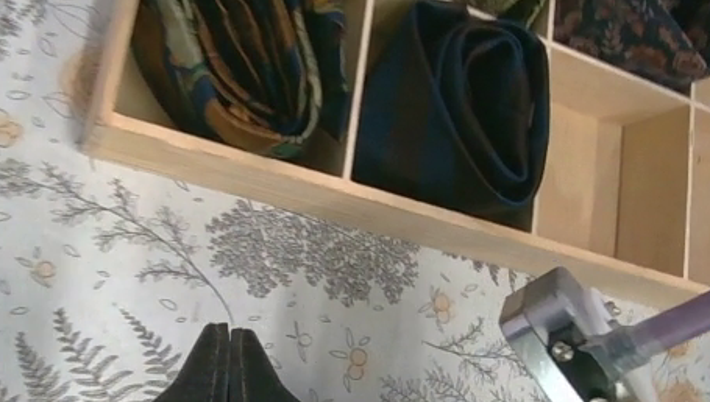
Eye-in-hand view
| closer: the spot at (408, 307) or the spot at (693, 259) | spot at (408, 307) |
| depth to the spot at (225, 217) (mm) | 328 |
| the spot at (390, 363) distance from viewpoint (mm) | 358 |
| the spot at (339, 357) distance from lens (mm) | 343 |
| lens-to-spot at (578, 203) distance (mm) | 441 |
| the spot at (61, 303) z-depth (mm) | 281 |
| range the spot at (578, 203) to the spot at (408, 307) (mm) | 140 |
